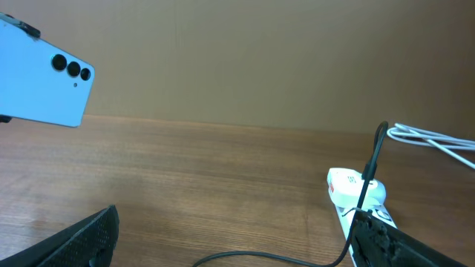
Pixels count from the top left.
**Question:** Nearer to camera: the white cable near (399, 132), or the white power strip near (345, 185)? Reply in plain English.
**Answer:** The white power strip is in front.

